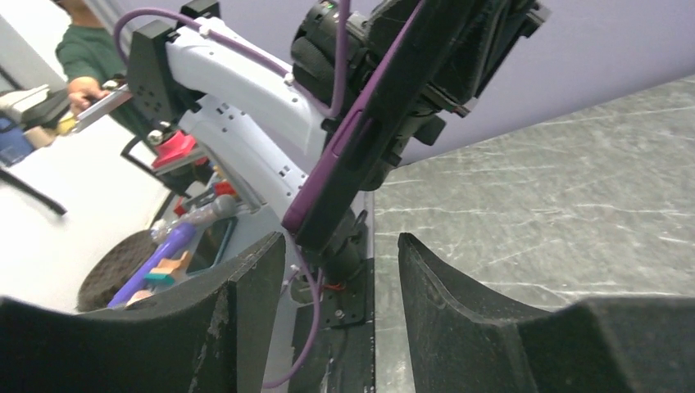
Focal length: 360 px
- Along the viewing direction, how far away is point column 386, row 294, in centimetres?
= 51.7
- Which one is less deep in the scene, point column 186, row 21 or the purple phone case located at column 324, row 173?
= purple phone case located at column 324, row 173
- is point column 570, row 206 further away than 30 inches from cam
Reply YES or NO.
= NO
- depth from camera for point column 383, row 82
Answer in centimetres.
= 10.5
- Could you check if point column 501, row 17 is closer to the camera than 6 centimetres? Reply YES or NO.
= NO
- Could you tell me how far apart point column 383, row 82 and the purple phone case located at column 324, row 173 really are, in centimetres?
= 3.7
